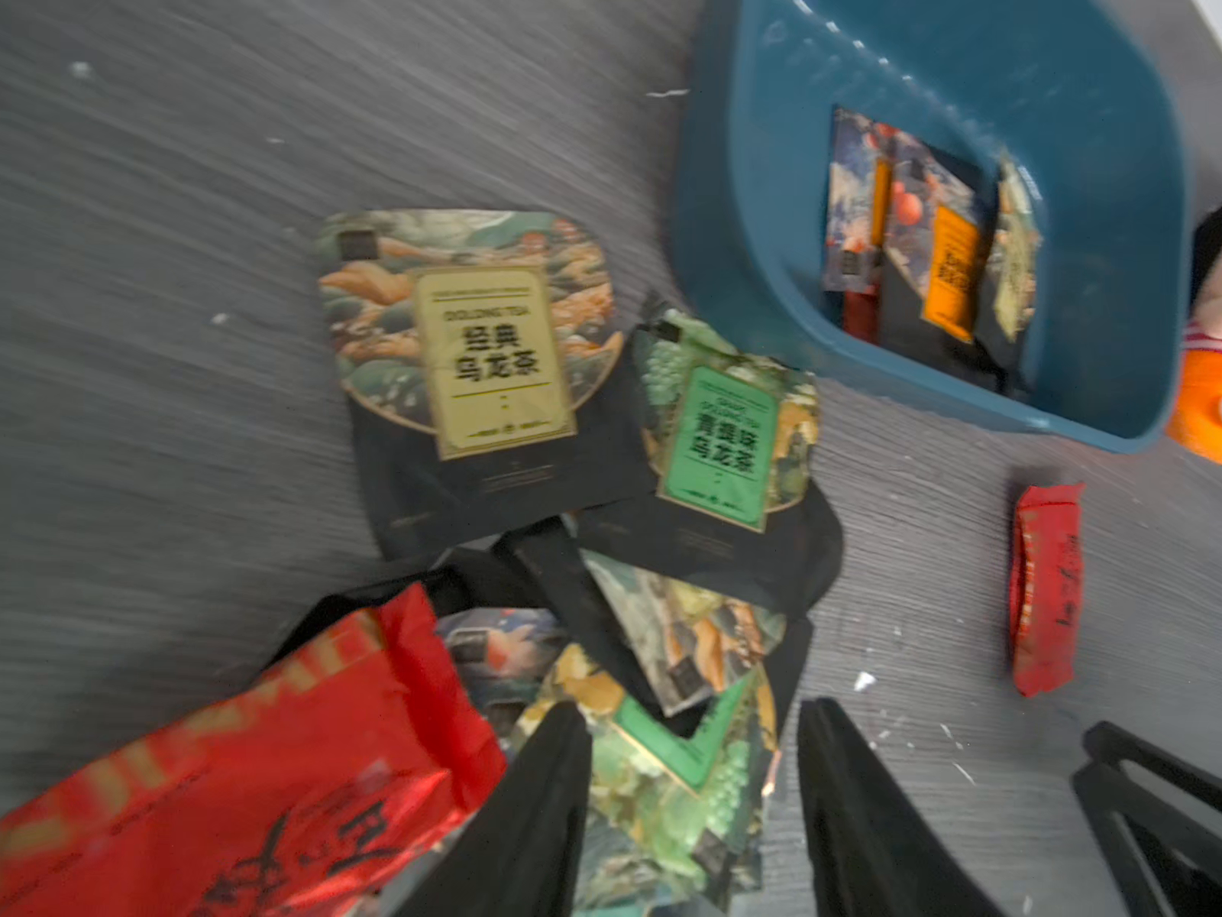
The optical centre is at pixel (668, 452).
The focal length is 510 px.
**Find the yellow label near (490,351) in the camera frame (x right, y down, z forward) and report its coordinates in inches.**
(-2.1, -1.0, 5.8)

